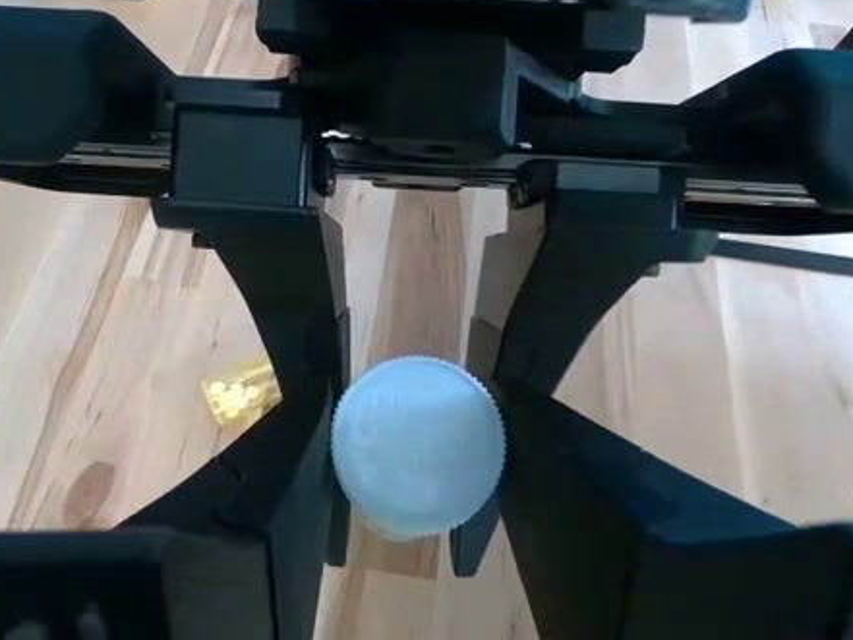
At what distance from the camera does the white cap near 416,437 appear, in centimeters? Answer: The depth is 9.1 centimeters.
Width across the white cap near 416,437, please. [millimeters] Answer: About 25 millimeters.
